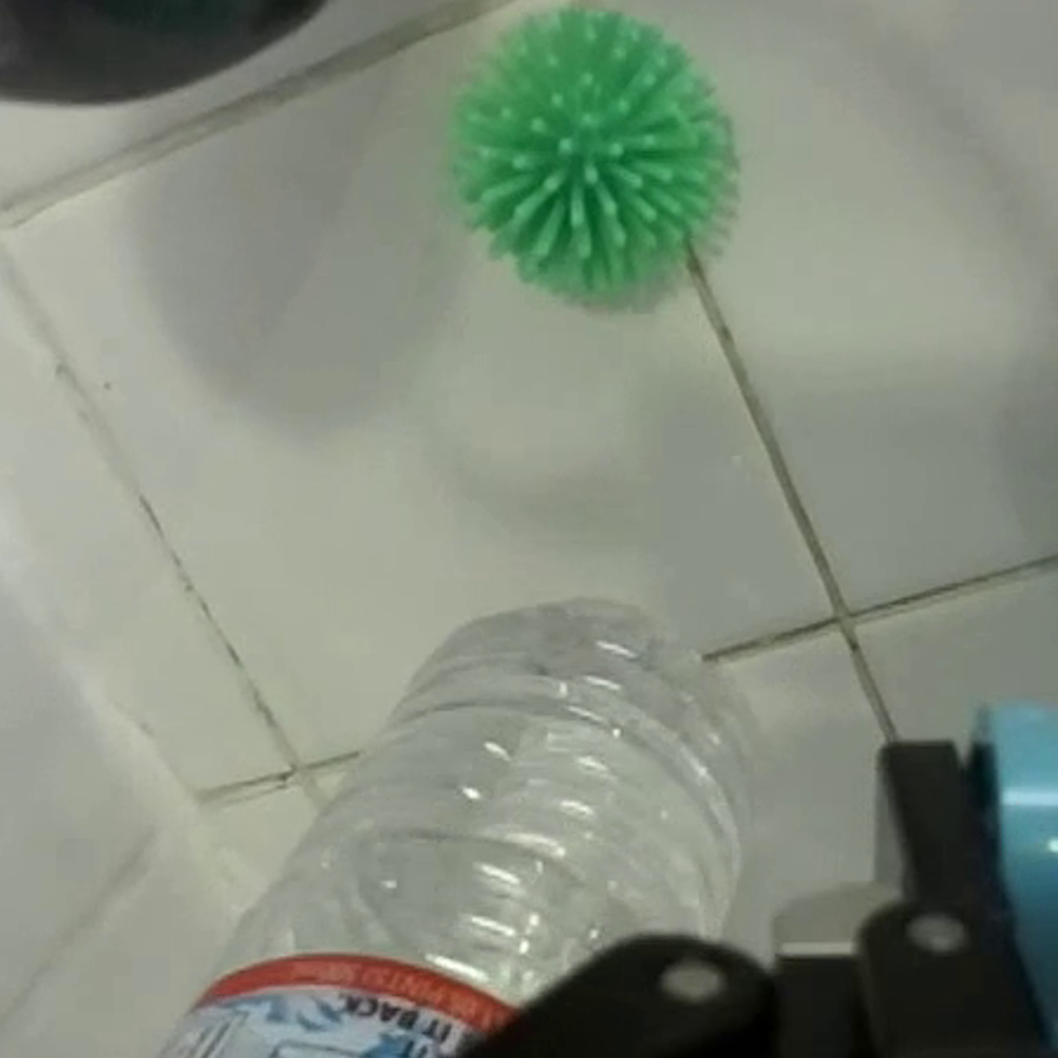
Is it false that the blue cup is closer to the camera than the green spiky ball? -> No
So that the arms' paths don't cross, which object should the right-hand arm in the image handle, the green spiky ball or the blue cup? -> The blue cup
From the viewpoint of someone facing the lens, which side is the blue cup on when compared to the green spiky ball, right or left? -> Left
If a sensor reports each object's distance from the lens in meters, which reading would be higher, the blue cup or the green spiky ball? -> The green spiky ball
